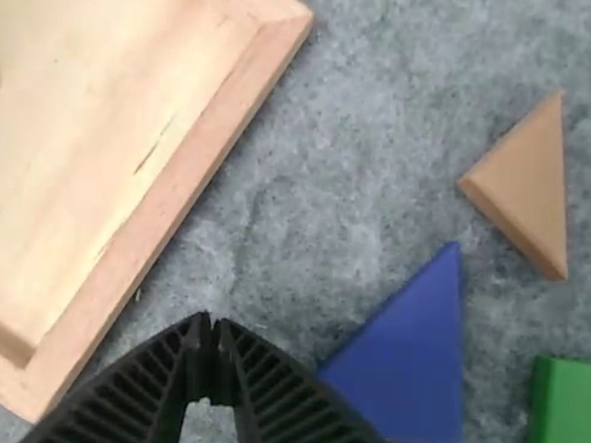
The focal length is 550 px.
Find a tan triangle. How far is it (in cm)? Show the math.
Location: (513, 183)
Opposite edges: (463, 189), (563, 186)
Apparent size = √((563 − 463)² + (189 − 186)²) = 100 px
Actual size ≈ 2.4 cm
Distance = focal length × actual size / apparent size = 550 × 2.4 / 100 = 13.2 cm
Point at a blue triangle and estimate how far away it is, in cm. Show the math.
Location: (398, 370)
Opposite edges: (344, 344), (461, 343)
Apparent size = √((461 − 344)² + (344 − 343)²) = 117 px
Actual size ≈ 2.8 cm
Distance = focal length × actual size / apparent size = 550 × 2.8 / 117 = 13.2 cm
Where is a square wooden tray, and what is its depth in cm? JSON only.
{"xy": [15, 210], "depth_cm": 14.5}
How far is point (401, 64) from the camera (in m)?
0.148
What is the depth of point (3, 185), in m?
0.146
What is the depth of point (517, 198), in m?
0.135
